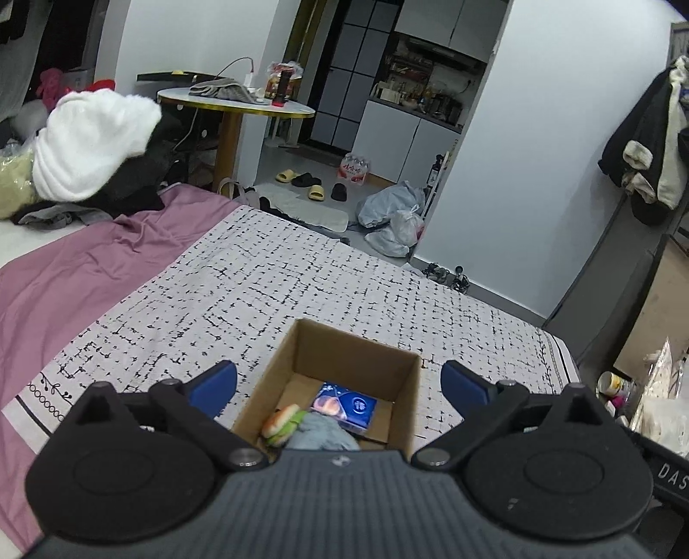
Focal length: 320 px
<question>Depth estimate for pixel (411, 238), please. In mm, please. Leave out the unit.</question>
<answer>1684</answer>
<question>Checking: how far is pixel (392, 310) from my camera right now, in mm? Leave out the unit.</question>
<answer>611</answer>
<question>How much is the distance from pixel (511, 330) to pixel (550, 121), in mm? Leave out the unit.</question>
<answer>1142</answer>
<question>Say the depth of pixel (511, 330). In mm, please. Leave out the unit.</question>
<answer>664</answer>
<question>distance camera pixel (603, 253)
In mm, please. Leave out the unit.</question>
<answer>1218</answer>
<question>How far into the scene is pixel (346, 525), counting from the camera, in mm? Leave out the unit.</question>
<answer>42</answer>
